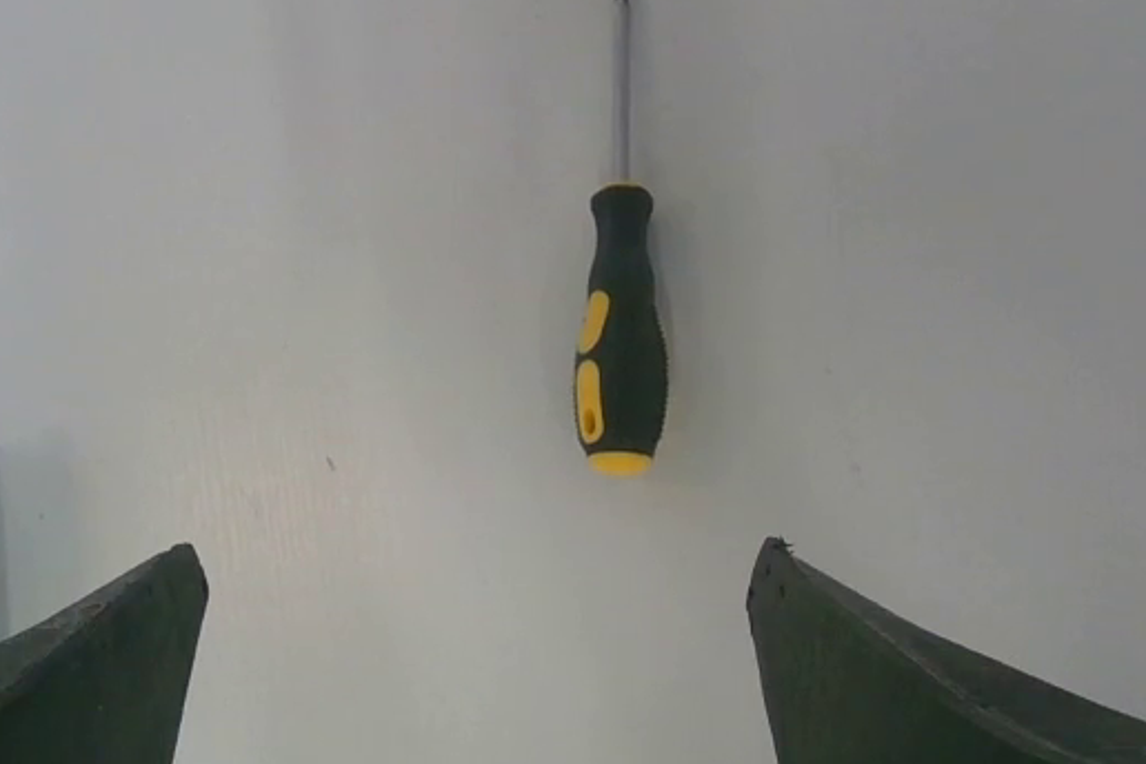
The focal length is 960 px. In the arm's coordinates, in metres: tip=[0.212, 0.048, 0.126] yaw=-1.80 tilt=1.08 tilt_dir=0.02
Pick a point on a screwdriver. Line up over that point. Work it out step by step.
Screwdriver: at (618, 349)
Spot straight below the gripper: (672, 578)
Error right in the picture ~ -0.007 m
Error up in the picture ~ 0.060 m
Picture right, in the arm's axes = (cos(yaw), sin(yaw)) = (cos(-1.80), sin(-1.80)) = (-0.227, -0.974)
Picture up, in the arm's axes = (-sin(yaw), cos(yaw)) = (0.974, -0.227)
Move = error right * picture right + error up * picture up = -0.007 * (-0.227, -0.974) + 0.060 * (0.974, -0.227) = (0.060, -0.007) m
Target = tip + move = (0.212, 0.048) + (0.060, -0.007) = (0.272, 0.041) m
Length of the move = sqrt(0.060**2 + (-0.007)**2) = 0.060 m
Lined up to begin with (within 0.02 m)? 0.060 >= 0.02, so no
